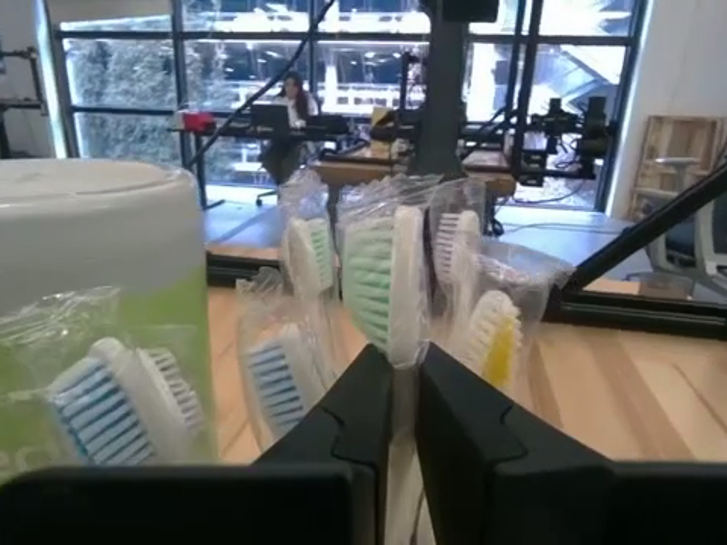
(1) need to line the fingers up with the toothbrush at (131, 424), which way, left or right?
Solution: left
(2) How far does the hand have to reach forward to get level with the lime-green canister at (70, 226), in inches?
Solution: ~1.2in
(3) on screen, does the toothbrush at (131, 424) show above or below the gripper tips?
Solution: below
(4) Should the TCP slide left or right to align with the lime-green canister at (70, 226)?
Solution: left
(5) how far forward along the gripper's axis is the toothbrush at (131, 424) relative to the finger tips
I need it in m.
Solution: ~0.012m
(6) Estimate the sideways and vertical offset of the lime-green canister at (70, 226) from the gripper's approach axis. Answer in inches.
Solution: left 3.4in, up 0.9in
